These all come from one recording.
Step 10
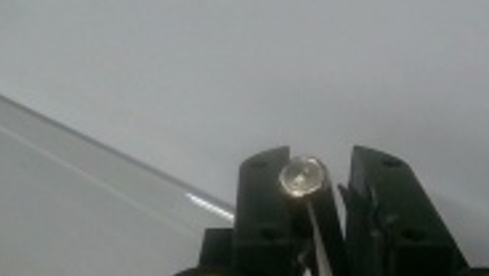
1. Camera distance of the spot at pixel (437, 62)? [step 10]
about 17.8 cm
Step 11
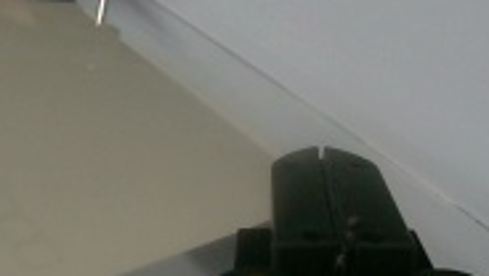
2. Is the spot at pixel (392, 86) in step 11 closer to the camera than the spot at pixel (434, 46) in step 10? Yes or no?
no
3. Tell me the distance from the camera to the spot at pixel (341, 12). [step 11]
about 33.1 cm
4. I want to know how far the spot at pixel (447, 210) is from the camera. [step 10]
about 14.8 cm
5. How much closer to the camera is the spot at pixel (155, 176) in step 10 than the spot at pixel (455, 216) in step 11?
5.6 cm
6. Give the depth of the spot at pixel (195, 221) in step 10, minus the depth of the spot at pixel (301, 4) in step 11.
-17.3 cm
